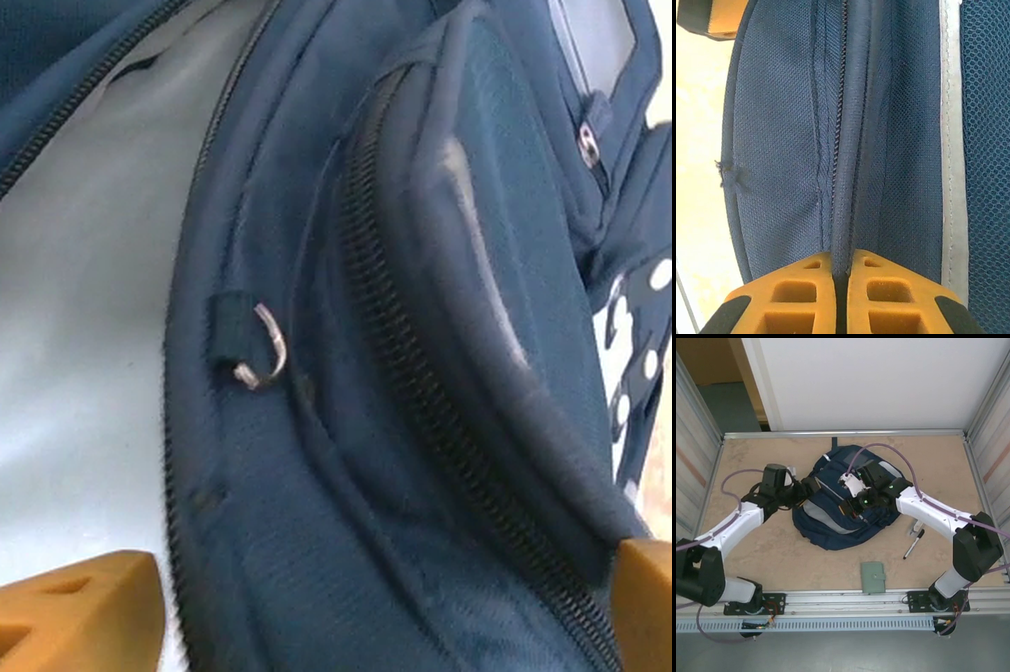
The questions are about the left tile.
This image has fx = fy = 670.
**Tell me how to nudge the arm so it's aiming right at the backpack at <400, 437>. Tell me briefly.**
Go 0.1 inches right and 0.6 inches up.

**how much further forward from the jaw tips to the backpack at <400, 437>
Tell me briefly.**
The backpack at <400, 437>: 0.5 inches.

